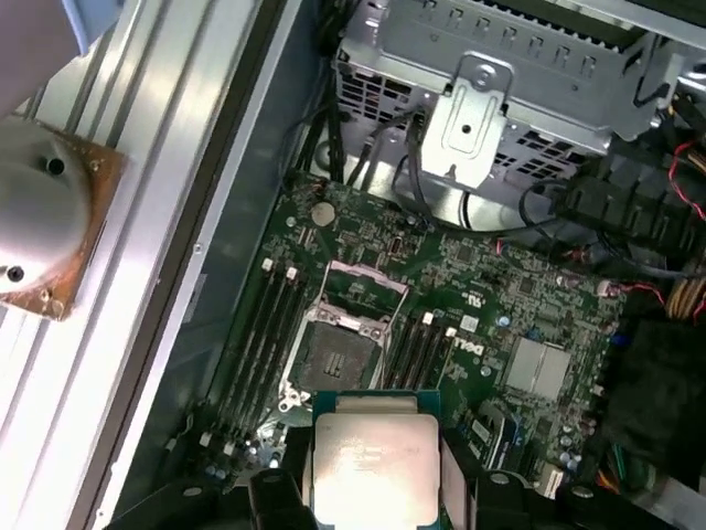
Can you tell how far the spot at (179, 436) is from the camera (millimeters)? Answer: 329
Which one is closer to the lens, the spot at (662, 506) or the spot at (478, 198), in this image? Answer: spot at (662, 506)
Out of the spot at (416, 494) and the spot at (303, 221), which is closer in? Answer: spot at (416, 494)
How far off is the spot at (523, 262) from whoever took this picture (millimeters)? Answer: 367
